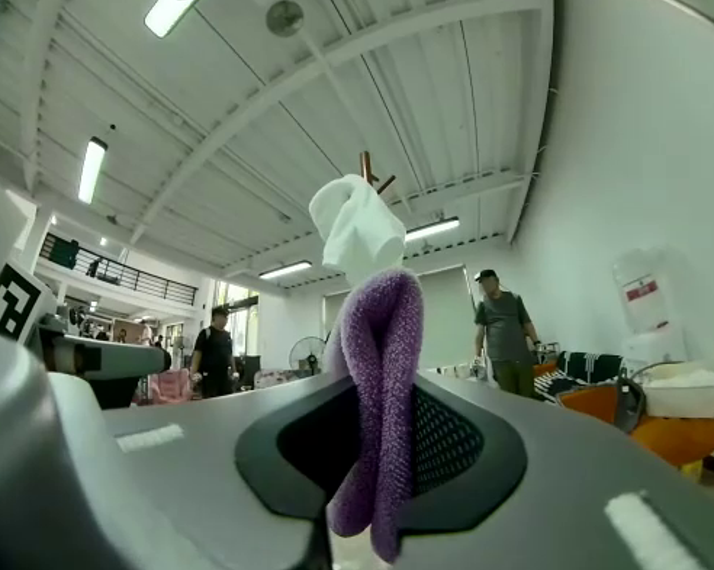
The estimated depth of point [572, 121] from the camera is 3.0 feet.
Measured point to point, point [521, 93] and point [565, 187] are 3.2 feet apart.
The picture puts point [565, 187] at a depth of 4.6 feet.
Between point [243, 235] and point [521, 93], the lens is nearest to point [521, 93].
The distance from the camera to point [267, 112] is 4.8 feet.
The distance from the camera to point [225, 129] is 4.5 feet.
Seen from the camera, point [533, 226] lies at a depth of 8.0 feet.
